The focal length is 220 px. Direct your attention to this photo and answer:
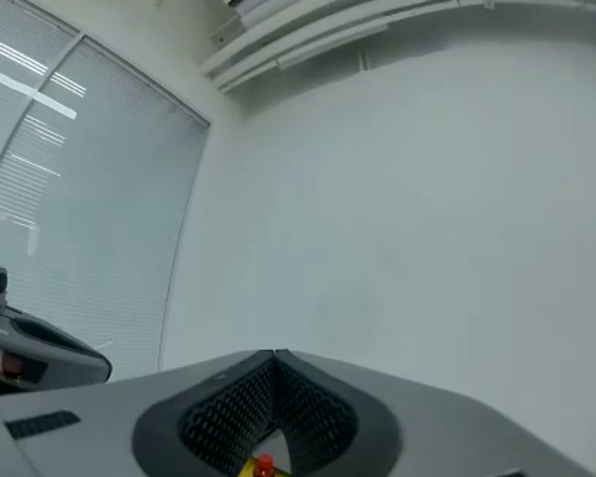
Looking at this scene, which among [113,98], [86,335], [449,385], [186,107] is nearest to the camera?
[449,385]

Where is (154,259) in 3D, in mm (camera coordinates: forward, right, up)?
(1151, -850, -125)

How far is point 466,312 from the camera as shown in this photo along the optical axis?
70.6 cm

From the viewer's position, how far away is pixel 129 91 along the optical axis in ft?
3.204

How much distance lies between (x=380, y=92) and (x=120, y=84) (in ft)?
5.107

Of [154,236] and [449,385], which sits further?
[154,236]

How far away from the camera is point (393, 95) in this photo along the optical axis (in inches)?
43.25

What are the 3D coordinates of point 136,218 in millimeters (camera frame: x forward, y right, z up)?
(1069, -913, 115)

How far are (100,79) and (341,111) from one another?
1.451 m

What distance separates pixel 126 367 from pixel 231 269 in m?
0.857

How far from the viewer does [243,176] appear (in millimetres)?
1501

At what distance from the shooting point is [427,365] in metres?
0.721

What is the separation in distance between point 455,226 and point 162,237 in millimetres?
1518

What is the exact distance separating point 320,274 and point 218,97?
1601mm

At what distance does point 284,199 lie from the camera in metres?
1.256

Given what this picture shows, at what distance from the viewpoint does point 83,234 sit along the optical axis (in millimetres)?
824

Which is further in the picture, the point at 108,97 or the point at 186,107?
the point at 186,107

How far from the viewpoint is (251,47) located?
1314mm

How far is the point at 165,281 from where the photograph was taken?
3.951 feet

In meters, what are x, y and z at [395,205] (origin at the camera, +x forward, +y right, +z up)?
(0.956, 0.439, 0.148)

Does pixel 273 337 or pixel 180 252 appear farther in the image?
pixel 180 252

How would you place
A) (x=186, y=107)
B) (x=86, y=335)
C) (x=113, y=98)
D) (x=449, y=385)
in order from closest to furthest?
(x=449, y=385) < (x=86, y=335) < (x=113, y=98) < (x=186, y=107)

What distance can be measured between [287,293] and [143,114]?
1366 millimetres
